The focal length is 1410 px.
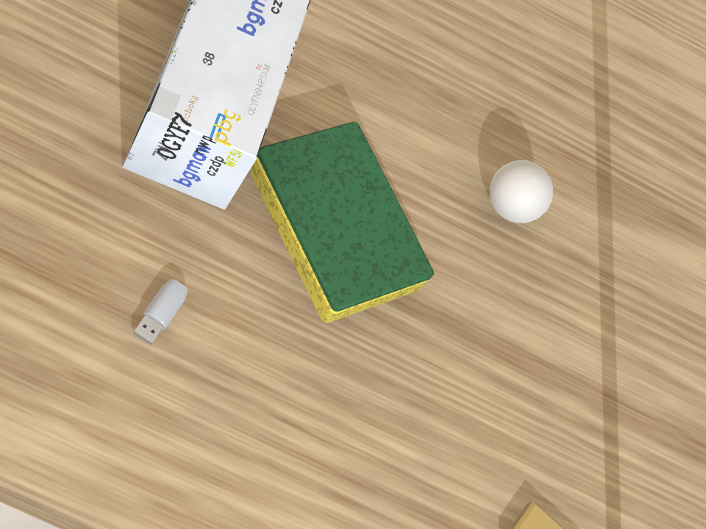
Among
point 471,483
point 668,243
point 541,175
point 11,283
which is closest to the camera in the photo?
point 11,283

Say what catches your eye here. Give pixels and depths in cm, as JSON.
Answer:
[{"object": "sponge", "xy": [340, 221], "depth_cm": 82.9}, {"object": "ball", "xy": [521, 191], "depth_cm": 87.2}]

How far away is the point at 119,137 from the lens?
829mm

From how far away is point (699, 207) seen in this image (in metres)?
0.97

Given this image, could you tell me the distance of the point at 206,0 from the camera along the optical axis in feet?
2.65

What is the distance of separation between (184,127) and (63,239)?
95mm

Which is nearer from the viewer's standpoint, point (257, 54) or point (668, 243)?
point (257, 54)

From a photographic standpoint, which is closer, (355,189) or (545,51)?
(355,189)

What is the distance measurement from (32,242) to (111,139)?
0.275 feet

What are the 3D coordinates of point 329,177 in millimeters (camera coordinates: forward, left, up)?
(840, 14, 52)

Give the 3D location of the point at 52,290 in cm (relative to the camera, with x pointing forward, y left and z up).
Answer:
(77.5, 16.5, -1.4)

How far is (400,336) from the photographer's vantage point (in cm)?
84.1

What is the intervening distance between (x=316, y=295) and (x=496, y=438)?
137mm

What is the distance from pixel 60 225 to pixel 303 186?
14.2 cm

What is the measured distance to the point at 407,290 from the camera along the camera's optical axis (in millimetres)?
841

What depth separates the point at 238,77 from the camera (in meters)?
0.80

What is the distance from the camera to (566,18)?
1.00 meters

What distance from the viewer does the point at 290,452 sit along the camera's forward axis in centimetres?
78.5
